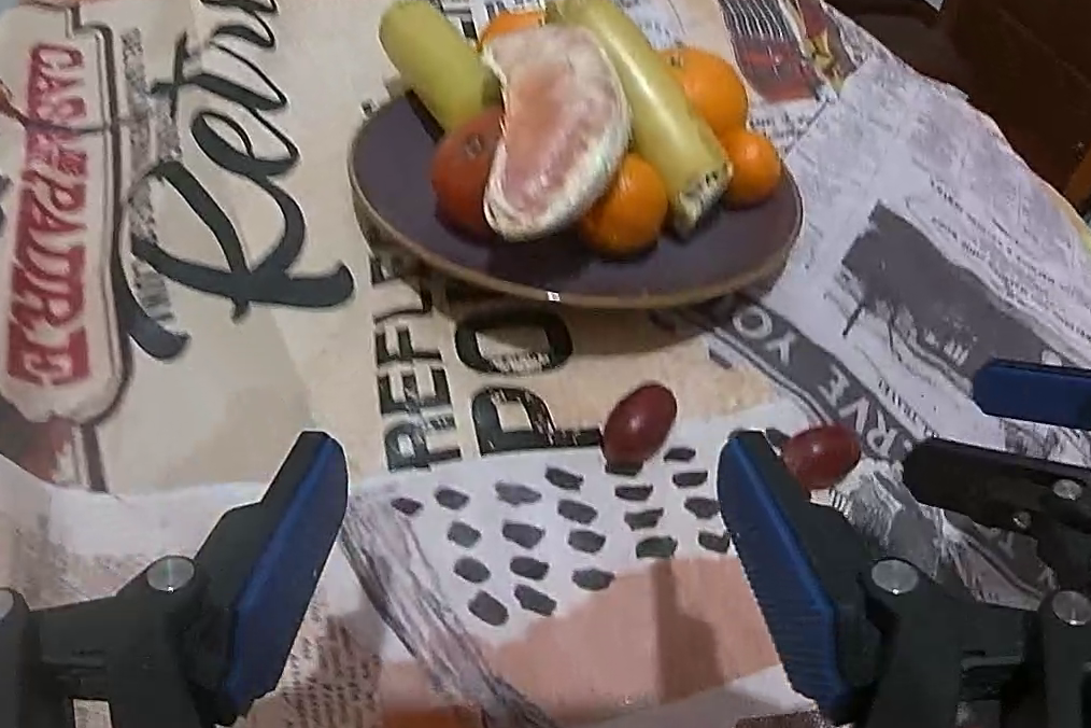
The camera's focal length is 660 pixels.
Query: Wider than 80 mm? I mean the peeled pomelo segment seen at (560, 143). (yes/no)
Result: no
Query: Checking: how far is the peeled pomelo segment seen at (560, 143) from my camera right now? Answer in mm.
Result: 211
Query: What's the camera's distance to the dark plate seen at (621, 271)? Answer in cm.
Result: 24.2
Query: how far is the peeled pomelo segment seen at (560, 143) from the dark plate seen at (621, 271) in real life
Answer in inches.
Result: 2.2
